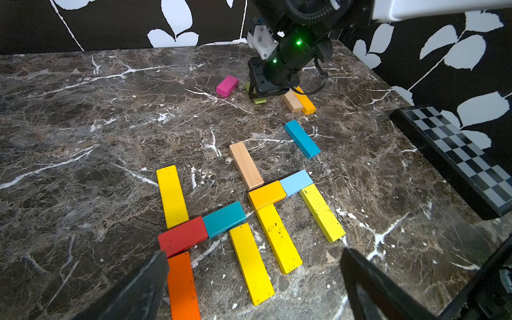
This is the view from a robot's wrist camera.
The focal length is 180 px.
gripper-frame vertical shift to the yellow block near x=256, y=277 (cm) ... 15.1 down
